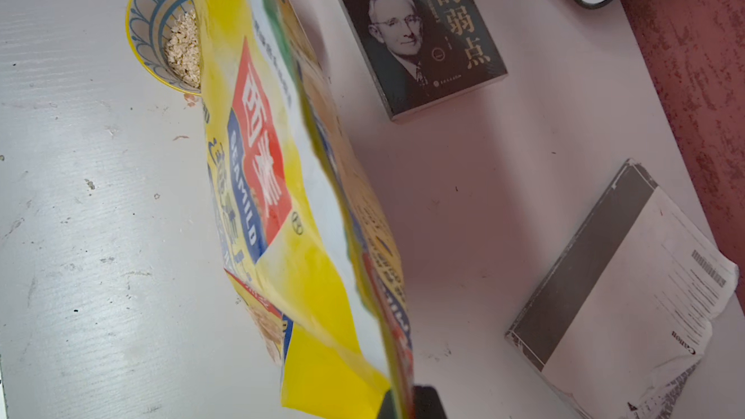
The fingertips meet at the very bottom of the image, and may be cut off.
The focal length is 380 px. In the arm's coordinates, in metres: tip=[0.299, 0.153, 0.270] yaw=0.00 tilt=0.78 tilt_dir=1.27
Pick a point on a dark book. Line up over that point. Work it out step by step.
Dark book: pixel (429, 49)
Spot straight below the gripper: (325, 337)
Gap right in the image: about 0.091 m
Gap up in the image: about 0.271 m
Image right, in the arm's axes = (cos(yaw), sin(yaw)) = (cos(0.00), sin(0.00)) = (1.000, 0.000)
Image up, in the arm's axes = (-sin(yaw), cos(yaw)) = (0.000, 1.000)
Move = gap right * image right + gap up * image up = 0.091 * (1.000, 0.000) + 0.271 * (0.000, 1.000) = (0.091, 0.271) m
New position = tip + move = (0.299, 0.153) + (0.091, 0.271) = (0.390, 0.424) m
Distance to move = sqrt(0.091^2 + 0.271^2) = 0.286 m
Lined up before the move (within 0.02 m)? 0.286 >= 0.02, so no
